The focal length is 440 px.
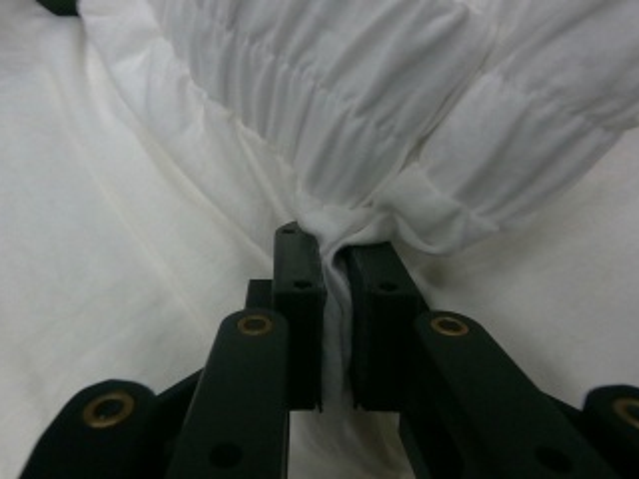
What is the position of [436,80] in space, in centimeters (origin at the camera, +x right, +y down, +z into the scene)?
(2.0, -2.8, 7.9)

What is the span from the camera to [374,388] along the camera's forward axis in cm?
7.6

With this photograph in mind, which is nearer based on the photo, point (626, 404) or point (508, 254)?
point (626, 404)

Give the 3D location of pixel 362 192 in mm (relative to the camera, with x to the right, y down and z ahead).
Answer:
(9, -10, 92)

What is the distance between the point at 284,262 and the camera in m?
0.083

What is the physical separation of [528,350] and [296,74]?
0.369 feet

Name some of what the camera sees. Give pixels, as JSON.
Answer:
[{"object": "garment", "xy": [360, 110]}]

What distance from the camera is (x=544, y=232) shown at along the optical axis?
0.152 metres

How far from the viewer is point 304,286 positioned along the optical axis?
7.7cm

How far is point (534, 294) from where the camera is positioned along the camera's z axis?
148mm

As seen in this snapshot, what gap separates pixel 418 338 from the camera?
67 millimetres

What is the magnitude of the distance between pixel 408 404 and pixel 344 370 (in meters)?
0.015

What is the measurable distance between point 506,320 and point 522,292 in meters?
0.011

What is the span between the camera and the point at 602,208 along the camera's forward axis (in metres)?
0.154

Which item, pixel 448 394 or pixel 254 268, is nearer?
pixel 448 394

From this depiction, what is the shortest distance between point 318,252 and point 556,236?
0.330 feet

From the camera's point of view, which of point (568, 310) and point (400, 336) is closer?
point (400, 336)

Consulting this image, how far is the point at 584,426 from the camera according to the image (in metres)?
0.060
